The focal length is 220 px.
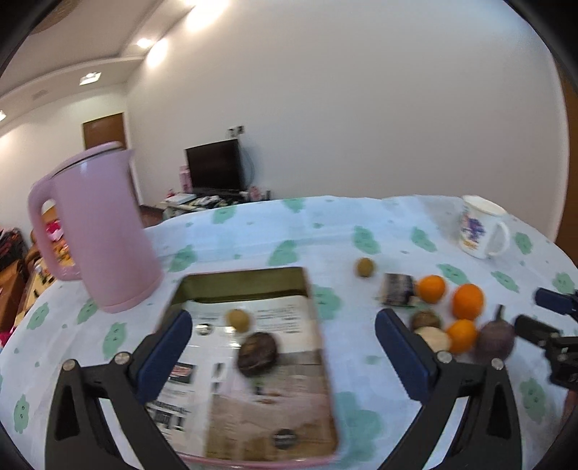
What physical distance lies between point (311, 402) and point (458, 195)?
1.34 metres

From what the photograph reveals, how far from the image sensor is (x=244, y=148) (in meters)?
1.69

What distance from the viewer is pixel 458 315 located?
0.614 ft

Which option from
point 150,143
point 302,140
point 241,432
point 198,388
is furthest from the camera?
point 150,143

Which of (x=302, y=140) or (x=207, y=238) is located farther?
(x=302, y=140)

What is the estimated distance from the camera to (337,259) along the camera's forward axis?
0.34 meters

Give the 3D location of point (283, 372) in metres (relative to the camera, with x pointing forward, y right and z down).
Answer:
(0.176, 0.000, 0.112)

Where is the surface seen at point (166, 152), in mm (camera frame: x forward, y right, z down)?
(2369, -1500, -1224)

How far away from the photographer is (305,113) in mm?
1279

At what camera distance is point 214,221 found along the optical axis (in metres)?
0.39

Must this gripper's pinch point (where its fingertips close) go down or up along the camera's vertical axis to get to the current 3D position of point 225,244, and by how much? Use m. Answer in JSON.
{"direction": "up", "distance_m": 0.039}

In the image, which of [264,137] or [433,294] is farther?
[264,137]

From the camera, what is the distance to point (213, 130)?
70.62 inches

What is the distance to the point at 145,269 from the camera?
0.923 feet

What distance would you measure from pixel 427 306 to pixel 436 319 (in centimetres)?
4.8

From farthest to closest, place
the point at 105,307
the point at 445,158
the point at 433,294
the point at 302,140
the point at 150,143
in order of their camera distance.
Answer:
the point at 150,143
the point at 302,140
the point at 445,158
the point at 105,307
the point at 433,294

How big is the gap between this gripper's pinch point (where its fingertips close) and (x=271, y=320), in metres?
0.11

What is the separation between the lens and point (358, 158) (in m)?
1.23

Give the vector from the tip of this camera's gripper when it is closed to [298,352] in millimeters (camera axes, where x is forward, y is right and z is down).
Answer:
(64, 15, 66)

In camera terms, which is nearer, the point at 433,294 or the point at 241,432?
the point at 241,432

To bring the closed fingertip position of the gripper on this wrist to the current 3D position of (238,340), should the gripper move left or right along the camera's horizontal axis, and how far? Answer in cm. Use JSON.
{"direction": "left", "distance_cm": 4.7}

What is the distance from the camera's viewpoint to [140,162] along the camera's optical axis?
9.687ft

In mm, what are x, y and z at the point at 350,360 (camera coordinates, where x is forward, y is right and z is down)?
(180, 63, 106)

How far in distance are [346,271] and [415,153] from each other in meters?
1.13

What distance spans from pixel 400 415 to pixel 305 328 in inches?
5.27

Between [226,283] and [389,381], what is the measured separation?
0.685 feet

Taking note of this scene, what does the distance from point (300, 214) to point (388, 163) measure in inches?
41.46
